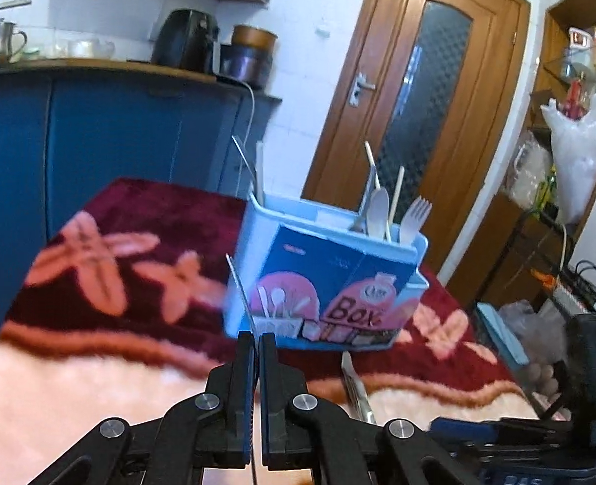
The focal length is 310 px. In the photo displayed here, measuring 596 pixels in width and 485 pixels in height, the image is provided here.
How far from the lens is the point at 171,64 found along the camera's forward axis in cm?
96.5

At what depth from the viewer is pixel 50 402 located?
12.8 cm

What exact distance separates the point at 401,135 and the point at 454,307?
1.188 metres

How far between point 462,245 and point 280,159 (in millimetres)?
1077

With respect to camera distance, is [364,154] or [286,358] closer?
[286,358]

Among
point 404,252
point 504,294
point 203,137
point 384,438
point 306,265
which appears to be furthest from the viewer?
point 203,137

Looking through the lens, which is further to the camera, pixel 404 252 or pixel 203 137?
pixel 203 137

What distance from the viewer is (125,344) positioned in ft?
0.645

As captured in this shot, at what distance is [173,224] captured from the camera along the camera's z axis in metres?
0.378

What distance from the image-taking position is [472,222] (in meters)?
1.419

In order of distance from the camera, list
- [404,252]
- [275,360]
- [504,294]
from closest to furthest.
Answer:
1. [275,360]
2. [404,252]
3. [504,294]

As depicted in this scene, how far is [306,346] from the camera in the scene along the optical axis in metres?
0.265

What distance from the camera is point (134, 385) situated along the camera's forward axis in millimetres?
171

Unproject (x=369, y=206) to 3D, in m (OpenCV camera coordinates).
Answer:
(0.070, -0.035, 0.289)

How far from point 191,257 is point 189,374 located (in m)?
0.159

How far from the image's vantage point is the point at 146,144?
2.453ft

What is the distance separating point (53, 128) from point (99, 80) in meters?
0.146

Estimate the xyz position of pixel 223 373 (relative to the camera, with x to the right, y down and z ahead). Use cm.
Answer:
(-2.3, 4.2, 9.0)

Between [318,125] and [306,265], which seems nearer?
[306,265]

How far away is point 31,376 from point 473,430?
32.5 cm

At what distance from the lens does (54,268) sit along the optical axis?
0.759 feet

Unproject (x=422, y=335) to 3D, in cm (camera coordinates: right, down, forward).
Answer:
(17.2, 12.3, 38.1)

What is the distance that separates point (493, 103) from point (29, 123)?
5.803 feet
